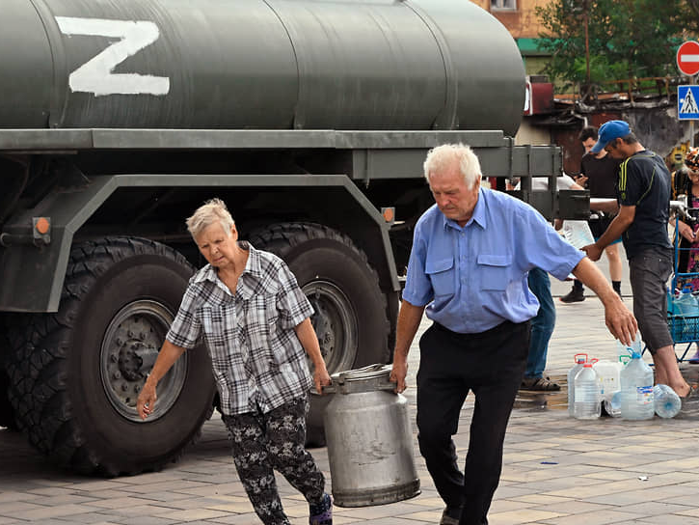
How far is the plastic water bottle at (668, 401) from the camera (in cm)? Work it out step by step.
Edge pixels: (667, 386), (667, 419)
Physical size: about 20.6 cm
Size in the image = 419 - 386 = 33 px
Focal length: about 1610 px
Distance = focal length * physical size / size in the image = 1610 * 20.6 / 33 = 1005.0 cm
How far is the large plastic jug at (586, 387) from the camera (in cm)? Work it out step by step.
Edge pixels: (587, 362), (586, 419)
Physical size: about 35.9 cm
Size in the image = sqrt((587 - 586)^2 + (419 - 362)^2) = 57 px
Distance = focal length * physical size / size in the image = 1610 * 35.9 / 57 = 1014.0 cm
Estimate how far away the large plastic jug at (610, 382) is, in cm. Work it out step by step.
Edge pixels: (608, 360), (608, 400)
Physical size: about 25.9 cm
Size in the image = 400 - 360 = 40 px
Distance = focal length * physical size / size in the image = 1610 * 25.9 / 40 = 1042.5 cm
